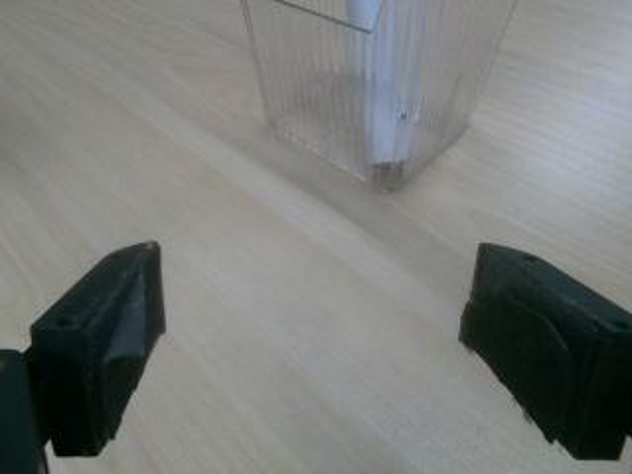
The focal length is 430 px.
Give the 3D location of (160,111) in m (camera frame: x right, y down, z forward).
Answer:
(-0.107, -0.087, 0.287)

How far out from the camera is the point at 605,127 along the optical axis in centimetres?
25.9

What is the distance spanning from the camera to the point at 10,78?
32.5 cm

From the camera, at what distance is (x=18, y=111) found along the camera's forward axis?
0.296 meters

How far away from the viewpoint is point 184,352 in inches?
7.18

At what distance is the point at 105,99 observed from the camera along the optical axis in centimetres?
29.9

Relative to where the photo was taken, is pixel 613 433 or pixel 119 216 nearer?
pixel 613 433

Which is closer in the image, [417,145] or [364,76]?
[364,76]

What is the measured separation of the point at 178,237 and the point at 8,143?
0.162 meters

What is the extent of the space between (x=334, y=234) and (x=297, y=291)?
37mm

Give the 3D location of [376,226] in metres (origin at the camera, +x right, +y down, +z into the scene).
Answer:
(0.030, -0.005, 0.221)

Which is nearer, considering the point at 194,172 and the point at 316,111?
the point at 316,111

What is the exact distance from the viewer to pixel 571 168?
0.240 m

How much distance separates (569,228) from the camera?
21.7 cm

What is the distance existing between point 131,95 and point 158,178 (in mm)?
96

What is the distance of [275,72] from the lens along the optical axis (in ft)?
0.748

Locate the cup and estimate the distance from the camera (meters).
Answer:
(376,85), 0.185 meters

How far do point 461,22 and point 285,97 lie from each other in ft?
0.320
